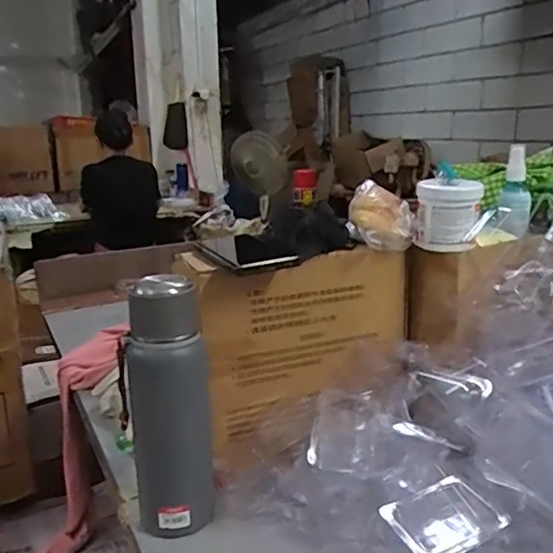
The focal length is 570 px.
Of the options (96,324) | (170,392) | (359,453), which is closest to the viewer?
(359,453)

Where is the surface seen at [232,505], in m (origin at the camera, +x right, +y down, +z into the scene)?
(-0.049, 0.257, 0.637)

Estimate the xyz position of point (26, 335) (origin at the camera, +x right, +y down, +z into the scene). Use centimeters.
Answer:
(-111.2, 26.0, 252.1)

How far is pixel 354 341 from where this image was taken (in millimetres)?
750

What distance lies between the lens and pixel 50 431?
62.68 inches

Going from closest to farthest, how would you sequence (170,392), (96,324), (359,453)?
(359,453)
(170,392)
(96,324)

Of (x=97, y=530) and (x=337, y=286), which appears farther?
(x=97, y=530)

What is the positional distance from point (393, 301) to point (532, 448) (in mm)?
251

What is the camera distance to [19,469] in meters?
1.143

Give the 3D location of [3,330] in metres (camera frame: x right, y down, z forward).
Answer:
(-0.507, 0.100, 1.056)

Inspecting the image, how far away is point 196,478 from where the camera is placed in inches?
27.66

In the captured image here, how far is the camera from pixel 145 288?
56.2cm

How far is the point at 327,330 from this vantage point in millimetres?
729

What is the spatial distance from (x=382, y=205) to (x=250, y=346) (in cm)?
24.2

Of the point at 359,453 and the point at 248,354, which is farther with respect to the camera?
the point at 248,354

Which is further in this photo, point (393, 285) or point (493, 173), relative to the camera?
point (493, 173)

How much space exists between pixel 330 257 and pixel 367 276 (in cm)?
6.0

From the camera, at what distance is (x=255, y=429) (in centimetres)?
72.5

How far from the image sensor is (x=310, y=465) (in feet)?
2.050

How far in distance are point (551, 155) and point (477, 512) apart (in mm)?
540

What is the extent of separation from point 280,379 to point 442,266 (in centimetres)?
25.2

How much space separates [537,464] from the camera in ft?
1.838

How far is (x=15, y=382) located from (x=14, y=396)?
35 mm
